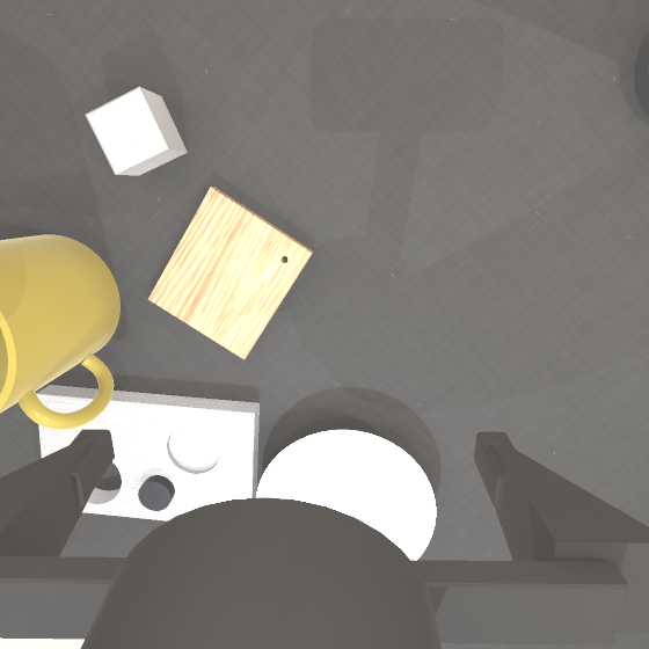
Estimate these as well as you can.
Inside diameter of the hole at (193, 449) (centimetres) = 4 cm
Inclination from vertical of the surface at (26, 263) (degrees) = 0°
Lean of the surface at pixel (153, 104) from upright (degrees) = 1°
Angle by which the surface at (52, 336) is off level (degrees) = 90°
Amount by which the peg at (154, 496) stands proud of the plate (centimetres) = 1 cm
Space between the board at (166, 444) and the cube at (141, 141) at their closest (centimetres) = 16 cm
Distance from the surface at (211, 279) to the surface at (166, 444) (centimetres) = 13 cm
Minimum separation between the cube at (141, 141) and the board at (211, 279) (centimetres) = 3 cm
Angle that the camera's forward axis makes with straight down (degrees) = 15°
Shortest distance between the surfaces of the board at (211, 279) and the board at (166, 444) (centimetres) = 4 cm
